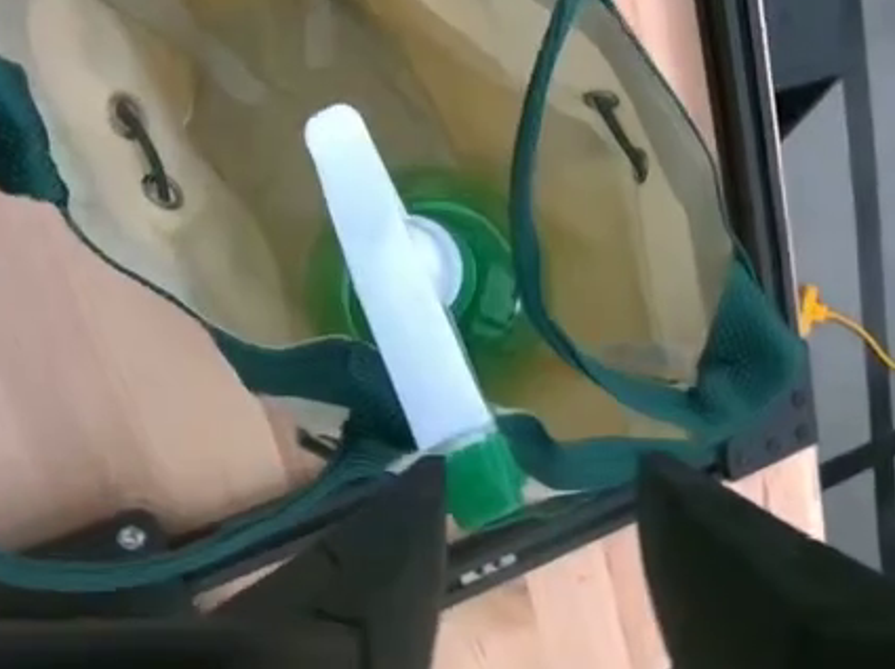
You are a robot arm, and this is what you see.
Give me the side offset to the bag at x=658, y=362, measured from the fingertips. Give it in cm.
3.9 to the right
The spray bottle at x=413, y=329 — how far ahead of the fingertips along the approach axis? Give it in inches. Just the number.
1.2
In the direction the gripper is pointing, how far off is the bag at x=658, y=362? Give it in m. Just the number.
0.085
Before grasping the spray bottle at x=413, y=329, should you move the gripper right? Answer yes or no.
no
